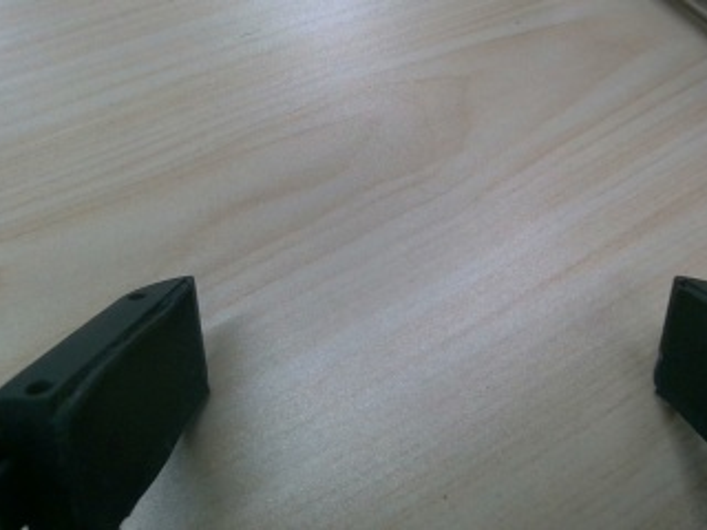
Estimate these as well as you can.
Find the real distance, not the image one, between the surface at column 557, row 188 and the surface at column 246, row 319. About 8.1 centimetres
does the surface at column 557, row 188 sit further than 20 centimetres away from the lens No
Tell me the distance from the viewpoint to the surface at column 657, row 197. About 11.3 centimetres
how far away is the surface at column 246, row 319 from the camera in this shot About 10.6 centimetres
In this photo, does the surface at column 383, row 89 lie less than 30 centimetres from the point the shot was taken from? Yes
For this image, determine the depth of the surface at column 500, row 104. About 13.0 centimetres
